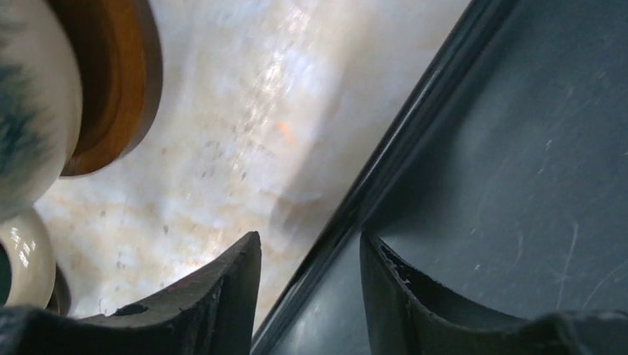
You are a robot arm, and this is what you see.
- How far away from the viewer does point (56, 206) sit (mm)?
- It's roughly 182 mm from the lens.
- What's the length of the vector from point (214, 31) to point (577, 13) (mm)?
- Estimated: 117 mm.
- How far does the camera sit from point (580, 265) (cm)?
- Roughly 14.1 cm.
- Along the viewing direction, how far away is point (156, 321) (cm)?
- Somewhere near 6.2 cm.
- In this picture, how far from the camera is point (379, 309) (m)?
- Its depth is about 0.103 m.
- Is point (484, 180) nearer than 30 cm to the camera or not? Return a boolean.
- True
